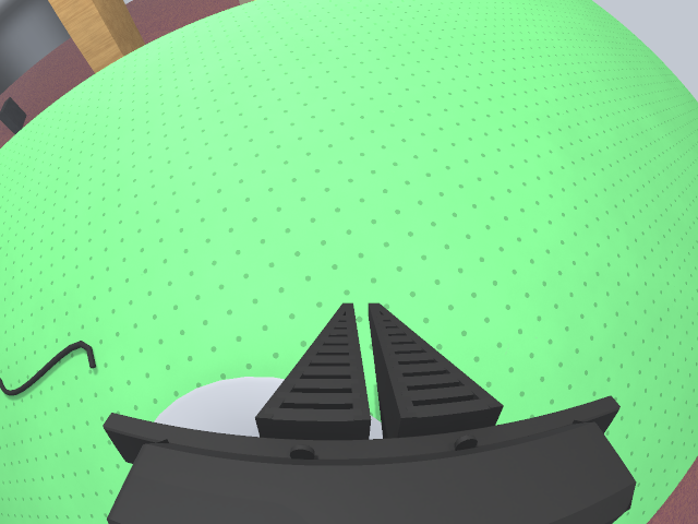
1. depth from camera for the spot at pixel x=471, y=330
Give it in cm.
16.0 centimetres or so.
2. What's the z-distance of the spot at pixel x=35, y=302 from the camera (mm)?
It's about 163 millimetres away.
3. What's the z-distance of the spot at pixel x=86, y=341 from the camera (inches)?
Looks like 6.1 inches.
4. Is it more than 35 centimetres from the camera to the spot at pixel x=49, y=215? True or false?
false
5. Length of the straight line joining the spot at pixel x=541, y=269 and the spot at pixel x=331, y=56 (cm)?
About 23.6 centimetres.
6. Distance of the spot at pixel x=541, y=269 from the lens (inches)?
It's 6.8 inches away.
